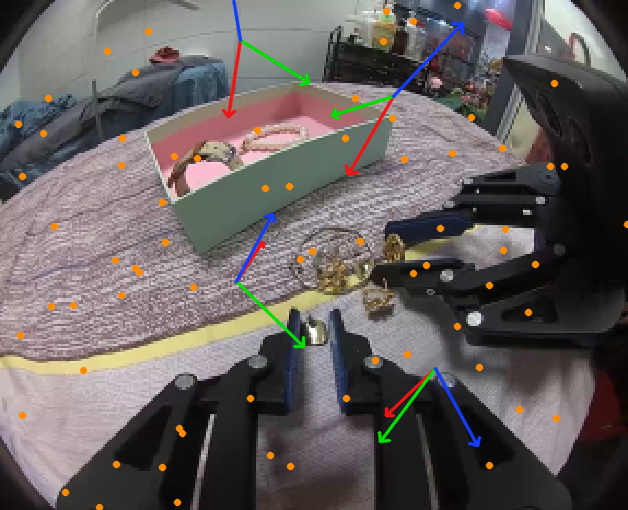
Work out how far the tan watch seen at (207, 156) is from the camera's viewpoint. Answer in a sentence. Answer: The distance between the camera and the tan watch seen at (207, 156) comes out to 12.6 cm.
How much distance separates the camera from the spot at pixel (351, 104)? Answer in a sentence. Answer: The scene depth at the spot at pixel (351, 104) is 21.5 cm.
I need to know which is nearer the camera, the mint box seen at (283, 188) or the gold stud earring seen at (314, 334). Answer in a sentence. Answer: Between the gold stud earring seen at (314, 334) and the mint box seen at (283, 188), the nearer to the camera turns out to be the gold stud earring.
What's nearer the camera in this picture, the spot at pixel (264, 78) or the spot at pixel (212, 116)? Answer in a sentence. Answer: Comparing the spot at pixel (264, 78) and the spot at pixel (212, 116), the smaller distance from the camera belongs to the spot at pixel (212, 116).
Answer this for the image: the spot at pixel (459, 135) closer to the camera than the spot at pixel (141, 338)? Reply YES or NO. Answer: NO.
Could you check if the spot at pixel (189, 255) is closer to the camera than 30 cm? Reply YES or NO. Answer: YES.
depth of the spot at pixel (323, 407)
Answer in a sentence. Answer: The spot at pixel (323, 407) has a depth from the camera of 9.5 cm.
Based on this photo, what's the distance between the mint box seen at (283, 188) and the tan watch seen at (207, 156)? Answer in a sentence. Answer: As the crow flies, the mint box seen at (283, 188) to the tan watch seen at (207, 156) is 5.8 cm.
